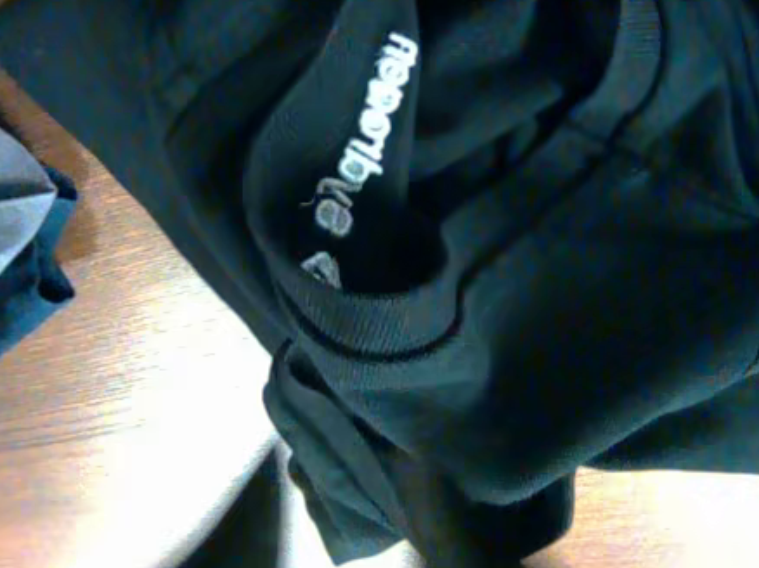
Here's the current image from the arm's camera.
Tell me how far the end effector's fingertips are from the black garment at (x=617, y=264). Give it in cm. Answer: Approx. 9.0 cm
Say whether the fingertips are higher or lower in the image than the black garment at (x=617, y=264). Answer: Lower
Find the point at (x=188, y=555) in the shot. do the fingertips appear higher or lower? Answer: Higher
